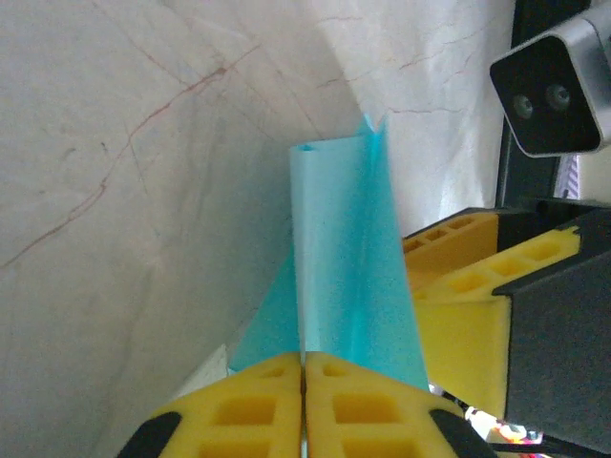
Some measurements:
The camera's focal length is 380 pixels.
please estimate depth for the spot at (546, 125)
I need it in mm. 139 millimeters.
the depth at the spot at (137, 237) in mm? 75 millimeters.
Based on this photo, what's the distance between the spot at (137, 237) and the spot at (243, 275) in mm? 33 millimeters.
